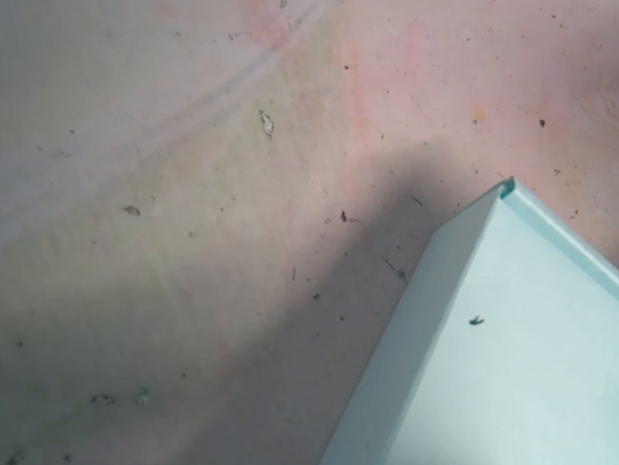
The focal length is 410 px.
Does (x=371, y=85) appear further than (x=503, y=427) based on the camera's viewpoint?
Yes

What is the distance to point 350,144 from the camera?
14.9cm

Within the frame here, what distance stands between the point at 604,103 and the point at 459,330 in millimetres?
160

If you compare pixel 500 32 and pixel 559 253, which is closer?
pixel 559 253

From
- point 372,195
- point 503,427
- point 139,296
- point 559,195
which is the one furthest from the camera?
point 559,195

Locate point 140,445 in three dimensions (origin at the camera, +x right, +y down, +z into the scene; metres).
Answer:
(-0.044, 0.053, 0.110)

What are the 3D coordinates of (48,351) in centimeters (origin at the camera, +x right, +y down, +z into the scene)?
(-6.5, 2.9, 11.3)

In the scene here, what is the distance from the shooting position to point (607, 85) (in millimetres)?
191

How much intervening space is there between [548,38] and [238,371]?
0.620ft

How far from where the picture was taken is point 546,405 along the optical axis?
3.68 inches

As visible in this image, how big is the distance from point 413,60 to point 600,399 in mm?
130

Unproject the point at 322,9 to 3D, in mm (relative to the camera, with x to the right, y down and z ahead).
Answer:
(6, -72, 161)

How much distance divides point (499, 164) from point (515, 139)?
0.015m

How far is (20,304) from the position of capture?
0.377 feet

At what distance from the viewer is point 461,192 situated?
15.5 cm

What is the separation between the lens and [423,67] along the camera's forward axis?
0.166 m

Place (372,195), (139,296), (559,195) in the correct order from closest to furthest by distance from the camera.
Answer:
(139,296)
(372,195)
(559,195)

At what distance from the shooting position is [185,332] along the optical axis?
0.395 ft

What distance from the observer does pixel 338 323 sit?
0.130m

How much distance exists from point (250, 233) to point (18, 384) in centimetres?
6.8

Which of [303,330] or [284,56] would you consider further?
[284,56]

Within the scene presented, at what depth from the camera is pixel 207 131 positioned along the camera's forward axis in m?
0.139

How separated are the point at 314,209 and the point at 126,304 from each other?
60 millimetres
